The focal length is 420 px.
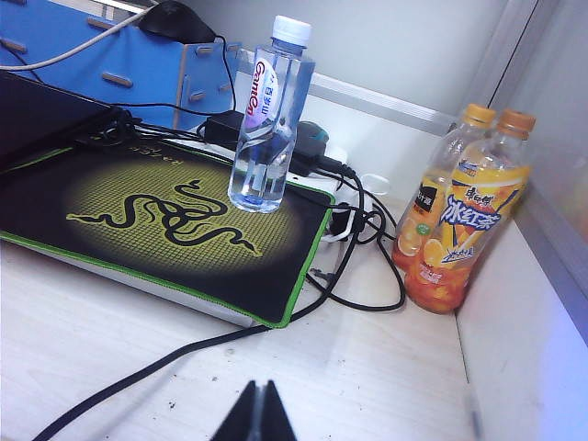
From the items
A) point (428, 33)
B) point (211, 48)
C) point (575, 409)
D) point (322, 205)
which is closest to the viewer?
point (575, 409)

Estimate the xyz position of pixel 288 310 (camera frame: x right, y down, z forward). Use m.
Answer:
(-0.008, 0.068, 0.310)

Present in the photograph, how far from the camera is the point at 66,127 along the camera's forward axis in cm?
43.6

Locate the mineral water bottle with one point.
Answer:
(268,118)

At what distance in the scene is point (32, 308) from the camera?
0.335 meters

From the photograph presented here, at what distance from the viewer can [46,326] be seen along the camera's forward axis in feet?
1.061

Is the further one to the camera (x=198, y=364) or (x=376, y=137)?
(x=376, y=137)

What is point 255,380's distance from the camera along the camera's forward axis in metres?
0.328

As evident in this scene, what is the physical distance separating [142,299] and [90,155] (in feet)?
0.580

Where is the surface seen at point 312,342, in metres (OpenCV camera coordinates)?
(0.012, 0.112, 0.381)

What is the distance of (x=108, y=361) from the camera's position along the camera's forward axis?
0.310 m

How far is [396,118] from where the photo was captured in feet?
2.267

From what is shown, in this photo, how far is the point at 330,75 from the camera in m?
0.706

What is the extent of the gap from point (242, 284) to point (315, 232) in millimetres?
121

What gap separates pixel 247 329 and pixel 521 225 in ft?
0.902

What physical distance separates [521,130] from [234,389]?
0.337m

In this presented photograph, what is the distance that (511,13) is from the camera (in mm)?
597

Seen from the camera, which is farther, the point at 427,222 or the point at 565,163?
the point at 427,222
